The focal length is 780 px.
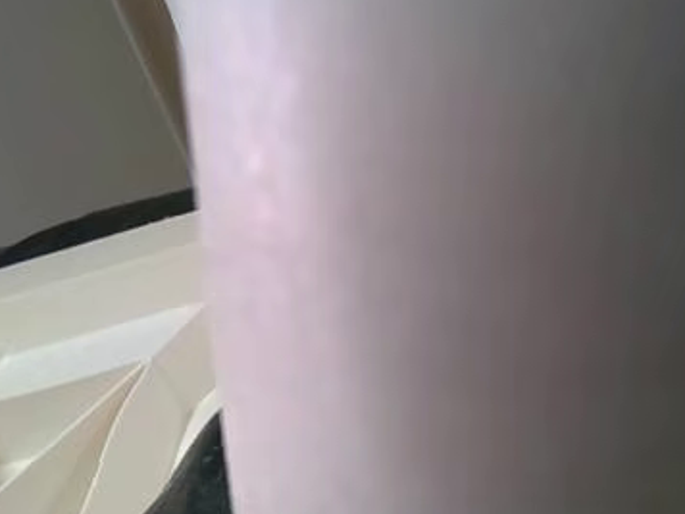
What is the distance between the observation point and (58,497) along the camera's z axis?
26.3cm

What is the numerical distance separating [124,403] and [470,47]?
262mm

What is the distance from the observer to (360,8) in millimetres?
47

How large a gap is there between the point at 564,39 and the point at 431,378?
2.2 centimetres

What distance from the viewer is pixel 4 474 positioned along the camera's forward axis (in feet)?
0.950

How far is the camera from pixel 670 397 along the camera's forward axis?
4.7cm

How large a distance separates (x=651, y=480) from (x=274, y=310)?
0.028 m

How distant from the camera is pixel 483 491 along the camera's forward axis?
0.171ft

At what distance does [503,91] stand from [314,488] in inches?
1.26

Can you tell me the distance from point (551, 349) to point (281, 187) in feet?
0.068

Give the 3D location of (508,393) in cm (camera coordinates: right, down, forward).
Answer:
(1.1, 0.9, 5.0)

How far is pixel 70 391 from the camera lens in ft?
0.975

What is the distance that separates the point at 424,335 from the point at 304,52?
0.063 feet

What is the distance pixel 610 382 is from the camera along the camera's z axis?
48 mm

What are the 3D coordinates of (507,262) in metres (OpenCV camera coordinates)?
(0.010, 0.000, 0.048)

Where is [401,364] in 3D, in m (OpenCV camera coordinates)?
(0.004, 0.007, 0.052)

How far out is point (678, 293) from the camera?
4.5 cm

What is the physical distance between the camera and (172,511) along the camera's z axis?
0.071m
